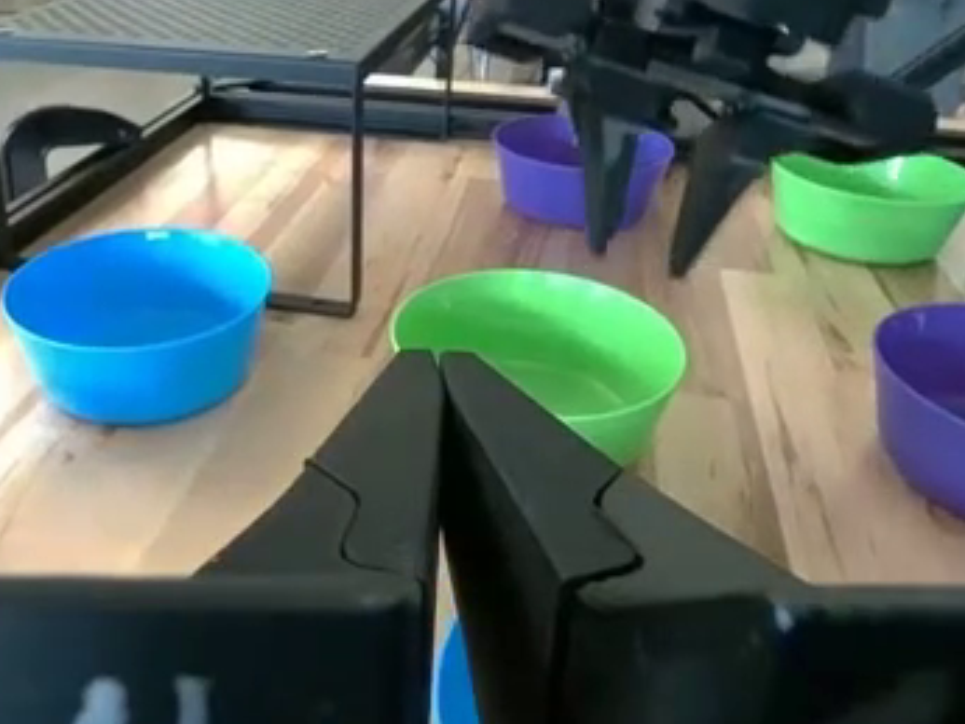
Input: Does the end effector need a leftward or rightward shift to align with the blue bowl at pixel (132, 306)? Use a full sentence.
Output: With respect to the fingers, the blue bowl at pixel (132, 306) is located on the left.
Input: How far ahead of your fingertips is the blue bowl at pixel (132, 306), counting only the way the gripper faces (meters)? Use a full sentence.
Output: Projected onto the approach axis, the distance from the fingertips to the blue bowl at pixel (132, 306) comes to 0.325 m.
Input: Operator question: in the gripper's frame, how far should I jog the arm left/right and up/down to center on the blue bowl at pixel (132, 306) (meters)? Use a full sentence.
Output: The alignment correction needed for the blue bowl at pixel (132, 306) in the end effector's frame is 0.130 m to the left and 0.132 m down.
